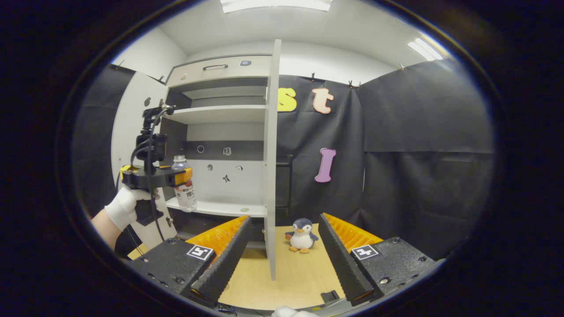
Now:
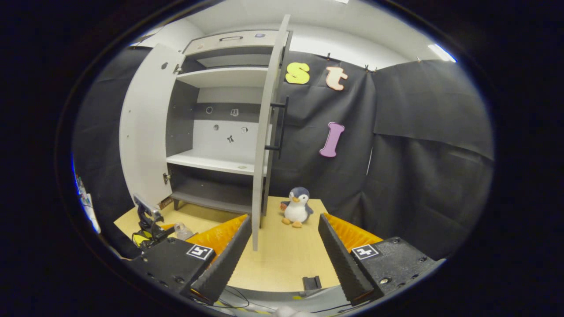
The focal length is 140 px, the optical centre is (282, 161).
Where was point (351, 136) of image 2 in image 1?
[343, 158]
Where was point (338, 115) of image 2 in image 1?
[328, 139]
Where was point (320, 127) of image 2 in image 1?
[312, 154]
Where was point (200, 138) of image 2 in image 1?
[194, 179]
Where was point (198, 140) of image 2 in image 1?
[193, 182]
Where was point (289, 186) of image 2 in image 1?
[291, 217]
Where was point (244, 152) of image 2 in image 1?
[242, 193]
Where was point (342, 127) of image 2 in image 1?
[333, 152]
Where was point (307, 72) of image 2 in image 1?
[294, 97]
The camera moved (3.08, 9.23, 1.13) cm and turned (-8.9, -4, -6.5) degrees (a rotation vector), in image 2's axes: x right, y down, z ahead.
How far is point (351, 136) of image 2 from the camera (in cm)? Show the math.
In image 1: (343, 158)
Lens distortion: too large to triangulate
Depth ~ 95.8 cm
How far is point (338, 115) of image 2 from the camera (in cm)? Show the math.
In image 1: (328, 139)
Lens distortion: too large to triangulate
Depth ~ 91.3 cm
